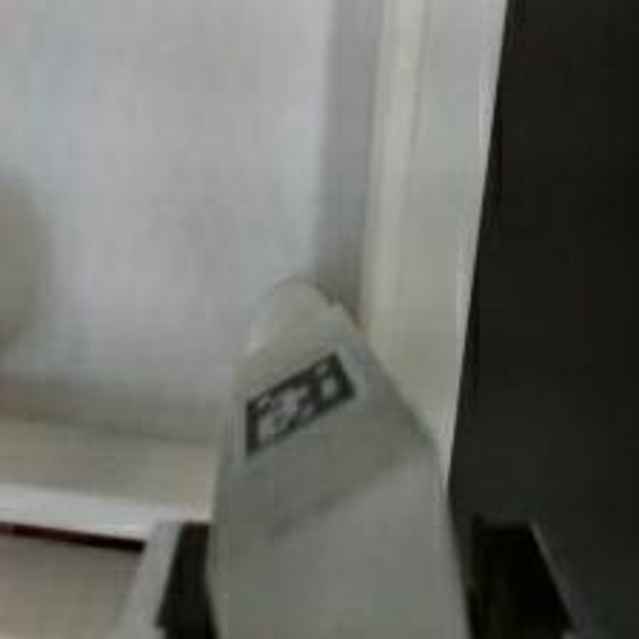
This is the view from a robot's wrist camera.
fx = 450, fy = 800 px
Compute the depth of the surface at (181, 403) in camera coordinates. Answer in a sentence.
In this image, the depth of the surface at (181, 403) is roughly 15.2 centimeters.
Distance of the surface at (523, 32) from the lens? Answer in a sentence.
The surface at (523, 32) is at a depth of 14.5 centimeters.
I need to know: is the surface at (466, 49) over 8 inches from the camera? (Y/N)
N.
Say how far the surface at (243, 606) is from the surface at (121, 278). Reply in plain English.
Straight-line distance, the surface at (243, 606) to the surface at (121, 278): 9.5 centimeters.
